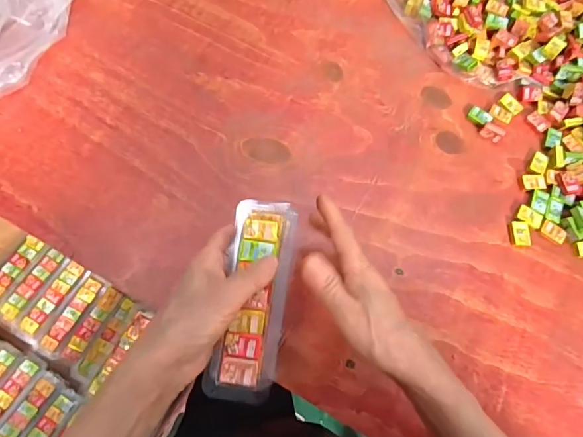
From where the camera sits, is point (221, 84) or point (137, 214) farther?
point (221, 84)

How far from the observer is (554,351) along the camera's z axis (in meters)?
0.40

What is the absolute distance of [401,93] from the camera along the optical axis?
47.8 cm

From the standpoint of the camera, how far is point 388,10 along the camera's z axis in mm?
514

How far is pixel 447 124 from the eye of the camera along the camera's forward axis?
46.7 centimetres

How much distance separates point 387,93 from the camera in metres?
0.48

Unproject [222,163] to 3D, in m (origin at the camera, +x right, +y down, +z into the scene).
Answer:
(-0.072, -0.057, 0.426)

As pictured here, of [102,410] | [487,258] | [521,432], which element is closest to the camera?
[102,410]

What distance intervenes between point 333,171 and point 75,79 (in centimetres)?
29.8

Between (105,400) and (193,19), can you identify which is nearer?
(105,400)

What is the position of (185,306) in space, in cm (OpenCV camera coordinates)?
(-6.8, 5.7, 26.4)

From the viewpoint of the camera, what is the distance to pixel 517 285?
0.41 metres

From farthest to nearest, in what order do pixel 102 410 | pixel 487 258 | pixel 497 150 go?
1. pixel 497 150
2. pixel 487 258
3. pixel 102 410

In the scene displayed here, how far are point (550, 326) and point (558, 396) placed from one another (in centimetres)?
6.4

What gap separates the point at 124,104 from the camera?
0.44m

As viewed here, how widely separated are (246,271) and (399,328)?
4.39 inches

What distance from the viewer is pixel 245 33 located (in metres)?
0.48

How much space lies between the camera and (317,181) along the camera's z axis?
0.43 meters

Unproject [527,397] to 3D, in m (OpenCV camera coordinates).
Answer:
(0.218, 0.166, 0.378)

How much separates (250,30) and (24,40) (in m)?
0.25

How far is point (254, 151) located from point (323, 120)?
0.285 feet

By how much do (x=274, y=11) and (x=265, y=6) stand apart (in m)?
0.01
